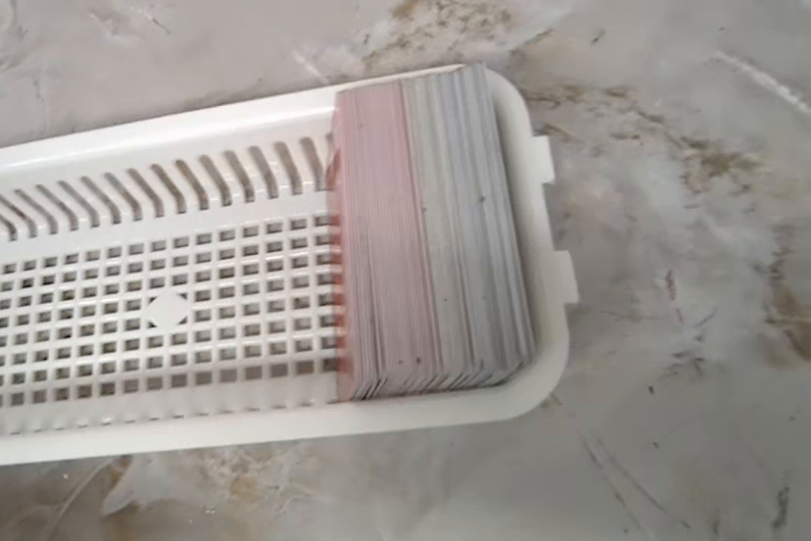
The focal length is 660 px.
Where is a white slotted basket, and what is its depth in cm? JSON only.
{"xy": [73, 297], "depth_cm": 26.7}
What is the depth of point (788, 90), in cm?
22.7
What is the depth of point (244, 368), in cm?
23.9
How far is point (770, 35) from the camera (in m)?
0.23
